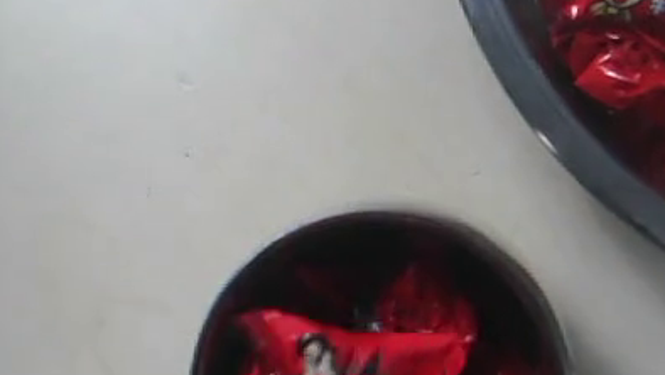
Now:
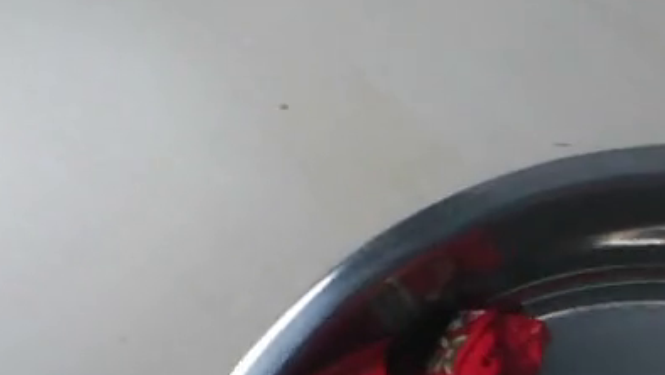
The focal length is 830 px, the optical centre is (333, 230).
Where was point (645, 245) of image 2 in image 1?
out of view
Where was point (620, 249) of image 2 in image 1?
out of view
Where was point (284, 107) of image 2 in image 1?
out of view
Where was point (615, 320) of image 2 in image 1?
out of view
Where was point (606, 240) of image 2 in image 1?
out of view
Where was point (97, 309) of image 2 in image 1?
out of view
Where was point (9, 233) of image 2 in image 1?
out of view
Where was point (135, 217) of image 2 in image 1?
out of view
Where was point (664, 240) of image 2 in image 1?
out of view
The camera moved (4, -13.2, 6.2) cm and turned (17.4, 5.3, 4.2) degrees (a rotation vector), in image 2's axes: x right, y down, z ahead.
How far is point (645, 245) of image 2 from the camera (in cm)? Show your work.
Match in image 1: out of view, so can't triangulate
Depth by eye ≈ 19.3 cm
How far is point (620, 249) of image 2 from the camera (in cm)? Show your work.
Match in image 1: out of view, so can't triangulate
Depth by eye ≈ 19.4 cm
